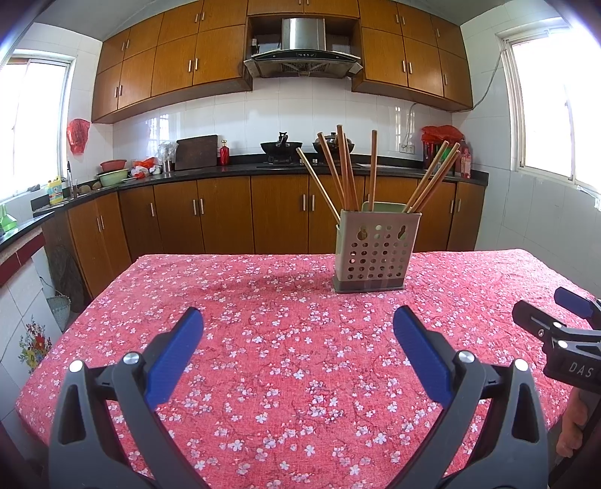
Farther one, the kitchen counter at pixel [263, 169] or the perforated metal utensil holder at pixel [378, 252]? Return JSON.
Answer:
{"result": "kitchen counter"}
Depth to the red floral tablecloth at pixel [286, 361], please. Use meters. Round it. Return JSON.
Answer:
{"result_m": 0.24}
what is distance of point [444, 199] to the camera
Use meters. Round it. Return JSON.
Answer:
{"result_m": 1.49}
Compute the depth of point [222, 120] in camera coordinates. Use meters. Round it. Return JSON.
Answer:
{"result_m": 1.76}
